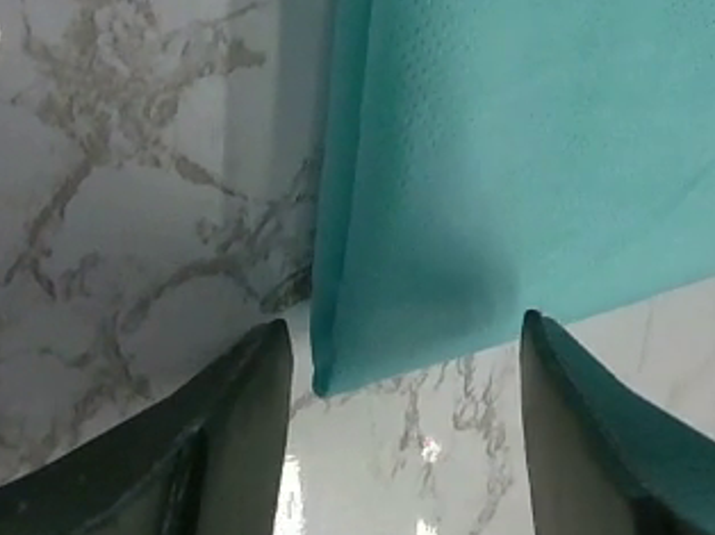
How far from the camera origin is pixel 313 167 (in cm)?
14.7

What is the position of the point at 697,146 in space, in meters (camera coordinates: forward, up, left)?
(0.187, 0.026, -0.073)

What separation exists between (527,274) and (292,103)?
2.29 inches

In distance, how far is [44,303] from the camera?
125mm

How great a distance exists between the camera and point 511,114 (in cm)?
14.9

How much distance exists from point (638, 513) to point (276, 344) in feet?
0.238

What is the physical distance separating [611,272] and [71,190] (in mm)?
114

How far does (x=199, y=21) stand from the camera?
0.125m

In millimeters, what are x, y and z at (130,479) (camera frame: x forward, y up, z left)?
(84, -19, 21)

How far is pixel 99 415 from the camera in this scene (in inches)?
5.37

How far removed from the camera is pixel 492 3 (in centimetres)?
13.7

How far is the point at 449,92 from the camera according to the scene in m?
0.138

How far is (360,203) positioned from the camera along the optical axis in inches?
5.51

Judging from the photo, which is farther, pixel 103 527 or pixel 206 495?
pixel 206 495

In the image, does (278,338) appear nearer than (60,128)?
No

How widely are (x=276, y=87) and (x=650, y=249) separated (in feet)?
0.320

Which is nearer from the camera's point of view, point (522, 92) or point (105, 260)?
point (105, 260)

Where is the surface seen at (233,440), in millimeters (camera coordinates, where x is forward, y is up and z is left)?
(106, -20, 14)

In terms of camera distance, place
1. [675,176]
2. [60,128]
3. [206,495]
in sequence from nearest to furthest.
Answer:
[206,495]
[60,128]
[675,176]

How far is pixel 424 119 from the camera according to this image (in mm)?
138

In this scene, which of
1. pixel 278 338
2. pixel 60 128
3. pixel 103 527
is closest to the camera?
pixel 103 527

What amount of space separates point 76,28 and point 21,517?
66 mm
